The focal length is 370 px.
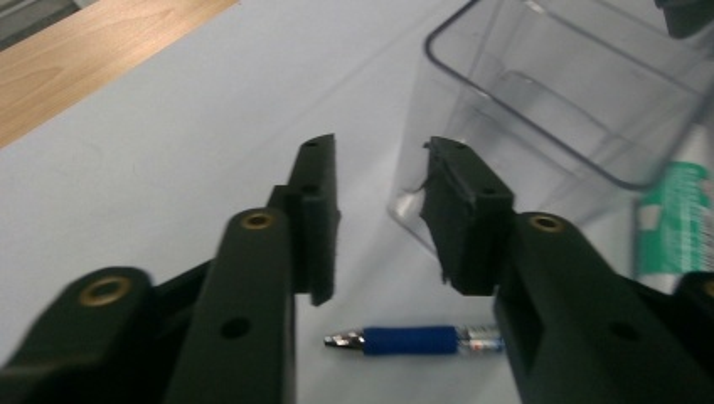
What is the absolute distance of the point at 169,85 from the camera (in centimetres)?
21.2

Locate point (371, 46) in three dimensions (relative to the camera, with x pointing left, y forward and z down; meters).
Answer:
(-0.009, 0.226, -0.097)

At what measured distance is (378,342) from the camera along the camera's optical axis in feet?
0.481

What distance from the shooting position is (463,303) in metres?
0.162

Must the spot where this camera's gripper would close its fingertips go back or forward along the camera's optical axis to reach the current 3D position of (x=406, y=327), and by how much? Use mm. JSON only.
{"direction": "forward", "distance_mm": 50}

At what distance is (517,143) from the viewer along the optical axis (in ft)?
0.645

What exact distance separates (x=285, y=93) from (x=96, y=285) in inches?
6.59

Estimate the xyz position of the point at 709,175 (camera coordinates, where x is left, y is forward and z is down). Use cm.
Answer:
(-15.8, 16.2, -1.2)

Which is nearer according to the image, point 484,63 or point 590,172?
point 590,172

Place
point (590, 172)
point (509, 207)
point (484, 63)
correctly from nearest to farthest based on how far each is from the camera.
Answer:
1. point (509, 207)
2. point (590, 172)
3. point (484, 63)

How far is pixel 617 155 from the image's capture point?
195 millimetres

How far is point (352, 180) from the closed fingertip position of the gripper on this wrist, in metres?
0.080

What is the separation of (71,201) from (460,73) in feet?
0.722

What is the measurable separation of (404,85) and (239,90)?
3.78 inches

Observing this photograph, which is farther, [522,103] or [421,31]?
[421,31]

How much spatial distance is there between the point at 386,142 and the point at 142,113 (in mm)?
137

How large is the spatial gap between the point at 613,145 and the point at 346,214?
0.151m

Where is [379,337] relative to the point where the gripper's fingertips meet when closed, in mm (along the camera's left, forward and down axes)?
(-4, 40, 59)

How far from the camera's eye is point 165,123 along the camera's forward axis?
0.200 metres

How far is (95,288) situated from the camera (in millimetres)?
62

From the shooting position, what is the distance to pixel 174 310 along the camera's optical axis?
0.072 metres

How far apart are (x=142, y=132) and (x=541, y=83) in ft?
0.750

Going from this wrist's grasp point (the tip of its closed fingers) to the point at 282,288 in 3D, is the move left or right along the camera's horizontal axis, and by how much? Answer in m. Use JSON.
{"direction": "left", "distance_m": 0.017}

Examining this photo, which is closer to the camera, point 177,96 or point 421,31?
point 177,96

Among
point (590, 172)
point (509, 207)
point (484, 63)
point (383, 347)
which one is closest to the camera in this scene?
point (509, 207)

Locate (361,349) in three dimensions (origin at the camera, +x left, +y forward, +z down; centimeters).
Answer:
(-0.2, 14.7, 5.9)

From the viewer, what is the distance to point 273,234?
0.075 metres
